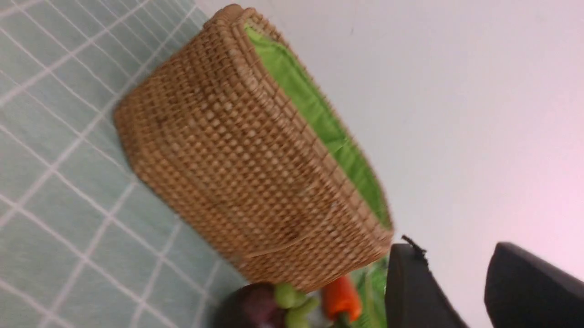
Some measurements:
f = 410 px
Measured from the camera, the point at (39, 111) is 28.1 cm away.
The scene depth at the point at (215, 142) is 30.6 cm.
When the point at (135, 286) and the point at (468, 197) are compared by camera distance, the farther is the point at (468, 197).
Checking the point at (472, 130) against the point at (96, 230), the one with less depth is the point at (96, 230).
